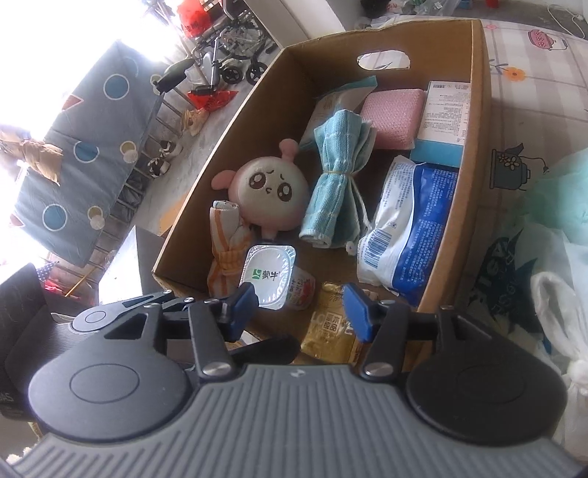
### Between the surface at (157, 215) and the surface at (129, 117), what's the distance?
0.95 m

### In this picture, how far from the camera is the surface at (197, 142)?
2.03 m

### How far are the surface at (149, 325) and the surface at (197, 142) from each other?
2.21 m

